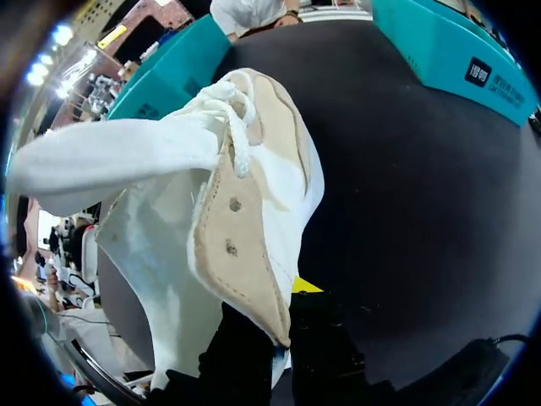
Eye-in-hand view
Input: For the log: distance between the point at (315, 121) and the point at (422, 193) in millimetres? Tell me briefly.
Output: 154 mm or so.
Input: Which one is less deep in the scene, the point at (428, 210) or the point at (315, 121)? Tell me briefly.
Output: The point at (428, 210) is the nearer one.
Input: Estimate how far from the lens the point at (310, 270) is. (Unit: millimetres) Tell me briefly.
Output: 171 mm, roughly.
